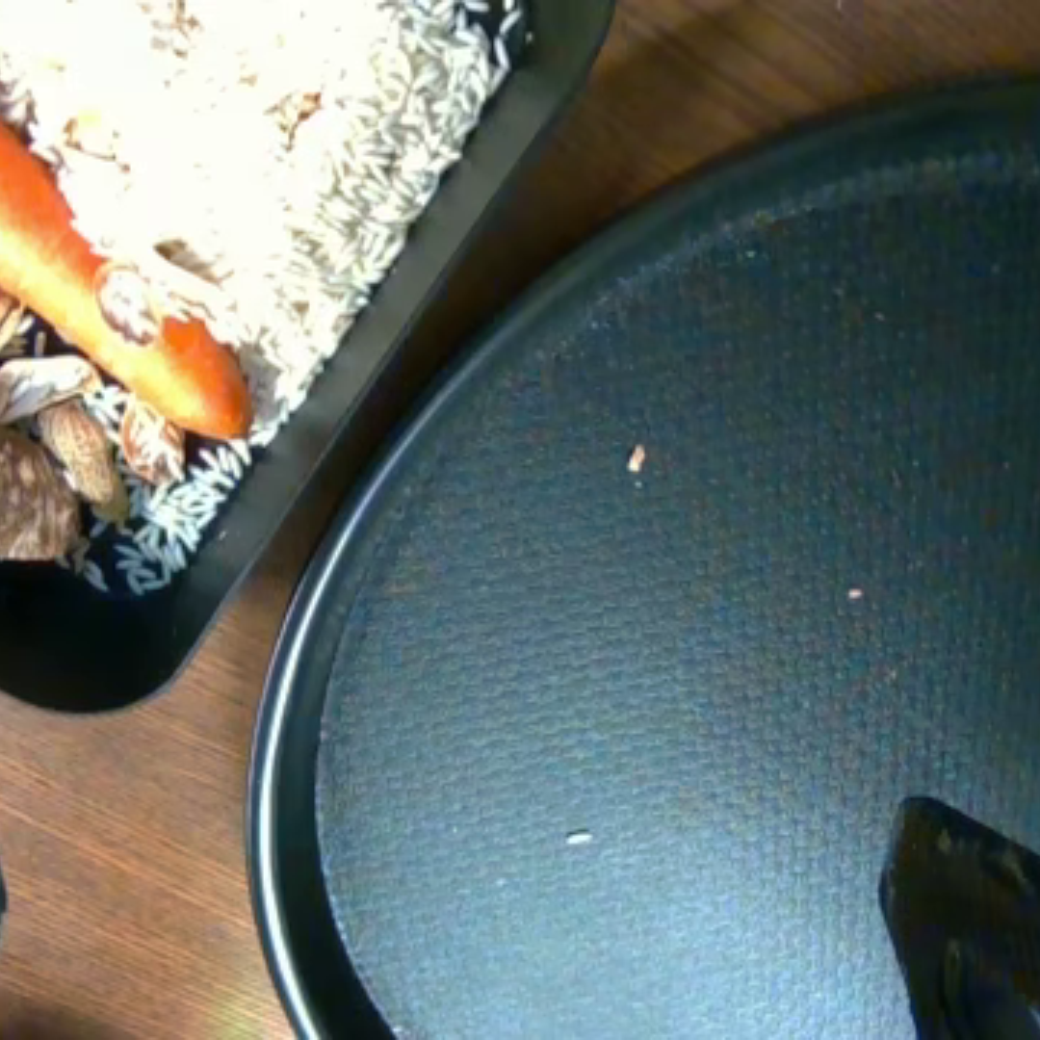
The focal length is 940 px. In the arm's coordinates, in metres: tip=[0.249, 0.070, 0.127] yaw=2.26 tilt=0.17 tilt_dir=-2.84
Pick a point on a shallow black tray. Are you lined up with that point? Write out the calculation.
Shallow black tray: at (73, 651)
Where the gripper would land: (408, 503)
Offset right in the picture ≈ -0.075 m
Offset up in the picture ≈ -0.028 m
Picture right, in the arm's axes = (cos(yaw), sin(yaw)) = (cos(2.26), sin(2.26)) = (-0.636, 0.772)
Picture up, in the arm's axes = (-sin(yaw), cos(yaw)) = (-0.772, -0.636)
Move = offset right × picture right + offset up × picture up = -0.075 × (-0.636, 0.772) + (-0.028) × (-0.772, -0.636) = (0.069, -0.040) m
New position = tip + move = (0.249, 0.070) + (0.069, -0.040) = (0.318, 0.030) m
Length of the move = √(0.069² + (-0.040)²) = 0.080 m
Lined up (within 0.02 m)? 0.080 ≥ 0.02, so no
